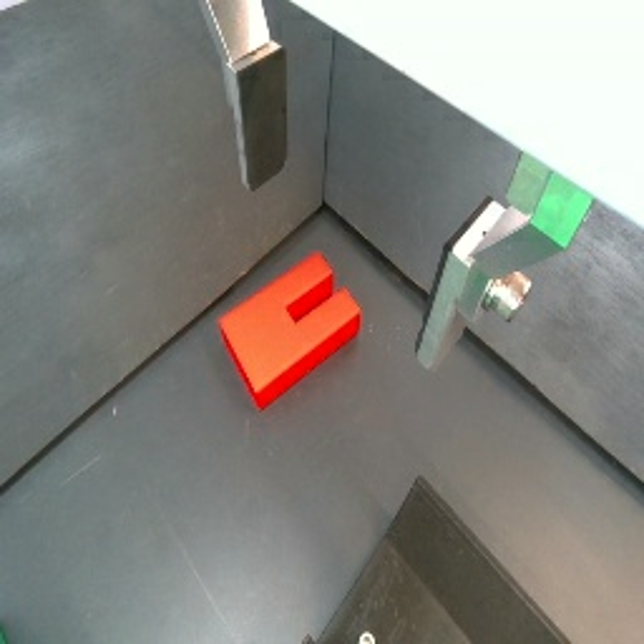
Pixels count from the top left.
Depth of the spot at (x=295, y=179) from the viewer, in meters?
0.388
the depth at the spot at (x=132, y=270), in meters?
0.316
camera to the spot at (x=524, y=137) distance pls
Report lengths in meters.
0.070
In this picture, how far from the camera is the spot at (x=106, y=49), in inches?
11.8
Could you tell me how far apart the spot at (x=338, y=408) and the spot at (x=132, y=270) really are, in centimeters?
18.5
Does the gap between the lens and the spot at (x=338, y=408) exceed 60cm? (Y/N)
N.
